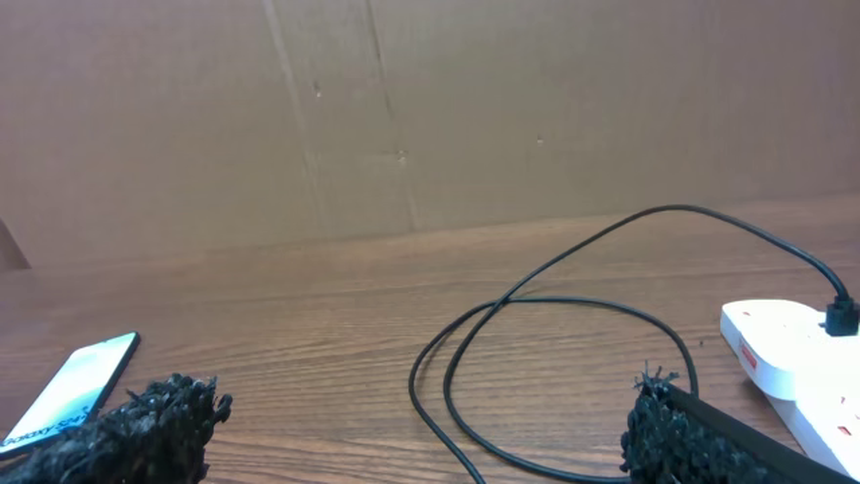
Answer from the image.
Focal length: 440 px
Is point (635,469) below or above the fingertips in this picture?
In the picture, point (635,469) is below the fingertips.
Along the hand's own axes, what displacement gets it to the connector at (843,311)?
Measured from the fingertips in the gripper's frame, the connector at (843,311) lies 24 cm to the right, 7 cm down and 14 cm forward.
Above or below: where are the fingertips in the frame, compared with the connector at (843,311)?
The fingertips appear below the connector at (843,311) in the frame.
